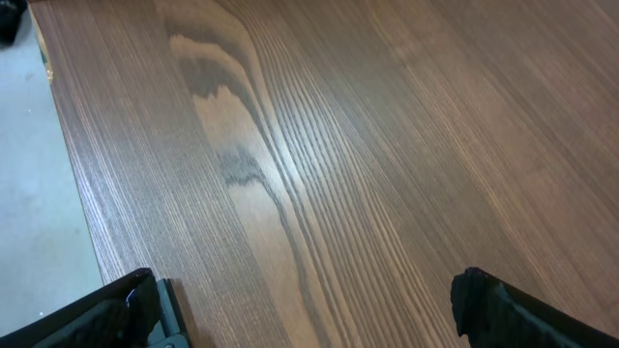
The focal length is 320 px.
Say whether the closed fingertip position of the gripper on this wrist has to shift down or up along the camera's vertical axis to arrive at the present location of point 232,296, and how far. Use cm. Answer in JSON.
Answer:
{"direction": "down", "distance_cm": 8.7}

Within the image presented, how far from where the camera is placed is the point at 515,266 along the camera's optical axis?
1.146 ft

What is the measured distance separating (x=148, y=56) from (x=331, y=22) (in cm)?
24.8

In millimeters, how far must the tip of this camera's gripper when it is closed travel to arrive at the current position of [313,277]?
241

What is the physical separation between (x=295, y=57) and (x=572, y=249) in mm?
410

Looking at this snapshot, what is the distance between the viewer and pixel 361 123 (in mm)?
391

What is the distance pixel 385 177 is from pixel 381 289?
0.411 feet

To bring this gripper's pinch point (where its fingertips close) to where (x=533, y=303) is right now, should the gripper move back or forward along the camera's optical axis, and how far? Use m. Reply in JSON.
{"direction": "back", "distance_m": 0.026}

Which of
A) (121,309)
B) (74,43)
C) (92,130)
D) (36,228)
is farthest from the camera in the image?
(74,43)

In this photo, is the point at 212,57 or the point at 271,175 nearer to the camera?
the point at 271,175

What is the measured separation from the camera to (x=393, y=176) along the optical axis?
372 millimetres

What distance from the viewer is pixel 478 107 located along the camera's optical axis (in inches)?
16.40

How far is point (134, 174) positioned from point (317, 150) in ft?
0.675

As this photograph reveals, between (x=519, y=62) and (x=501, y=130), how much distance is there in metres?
0.126

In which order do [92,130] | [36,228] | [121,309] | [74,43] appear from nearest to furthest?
[121,309]
[36,228]
[92,130]
[74,43]

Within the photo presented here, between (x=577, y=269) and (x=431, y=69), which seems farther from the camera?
(x=431, y=69)

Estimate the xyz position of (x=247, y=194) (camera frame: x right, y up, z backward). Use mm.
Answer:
(-71, -22, -348)

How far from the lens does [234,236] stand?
332mm

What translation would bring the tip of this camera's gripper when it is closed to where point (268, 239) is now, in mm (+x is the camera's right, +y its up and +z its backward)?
(-45, -34, -239)

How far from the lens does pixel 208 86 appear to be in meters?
0.389

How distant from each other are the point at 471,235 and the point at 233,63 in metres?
0.357

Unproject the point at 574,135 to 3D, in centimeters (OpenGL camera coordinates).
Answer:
(35.4, 5.3, -41.6)

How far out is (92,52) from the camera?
0.389 metres

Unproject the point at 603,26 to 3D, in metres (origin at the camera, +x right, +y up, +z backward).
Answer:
(0.462, 0.236, -0.494)

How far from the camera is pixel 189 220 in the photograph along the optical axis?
1.092 feet

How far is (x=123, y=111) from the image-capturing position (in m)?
0.367

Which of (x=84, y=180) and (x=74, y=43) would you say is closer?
(x=84, y=180)
